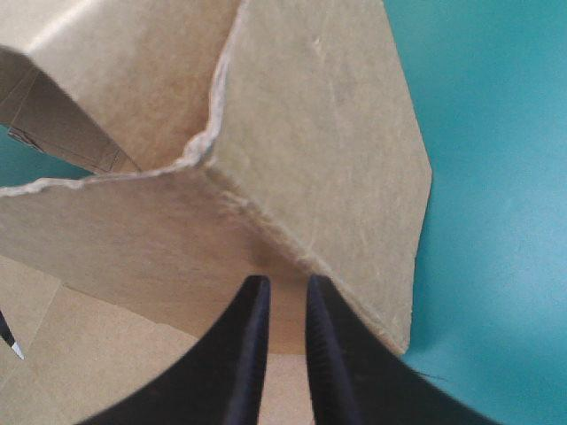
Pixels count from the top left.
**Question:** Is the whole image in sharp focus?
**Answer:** No, the dark gripper fingers at the bottom are blurry.

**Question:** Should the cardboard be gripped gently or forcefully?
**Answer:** Gently

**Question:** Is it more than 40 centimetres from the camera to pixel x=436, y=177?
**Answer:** No.

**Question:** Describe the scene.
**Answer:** A brown cardboard piece with folded, upright panels fills much of the view, with more flat brown material below it. A teal surface is visible on the right. Two dark, blurry gripper fingers reach in from the bottom, and a thin dark object with a pale tip pokes in at the left edge.

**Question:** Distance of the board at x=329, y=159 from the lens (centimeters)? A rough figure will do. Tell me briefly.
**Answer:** Around 13 centimetres.

